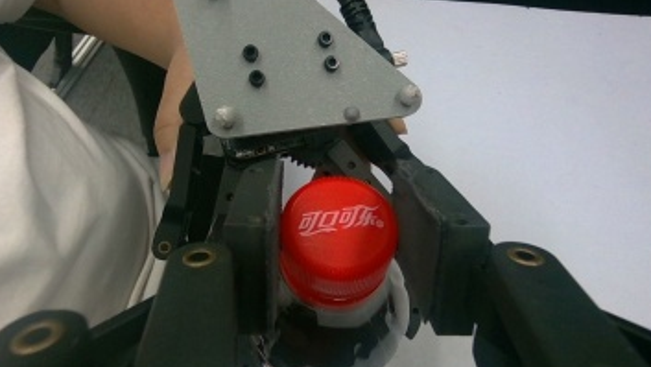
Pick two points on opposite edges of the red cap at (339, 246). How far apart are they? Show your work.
True span ~ 3.4 cm
Edges: (339, 177), (339, 308)
Apparent span = 308 - 177 = 131 px
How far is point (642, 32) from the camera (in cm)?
44.0
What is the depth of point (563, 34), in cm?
44.1
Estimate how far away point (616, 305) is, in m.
0.28
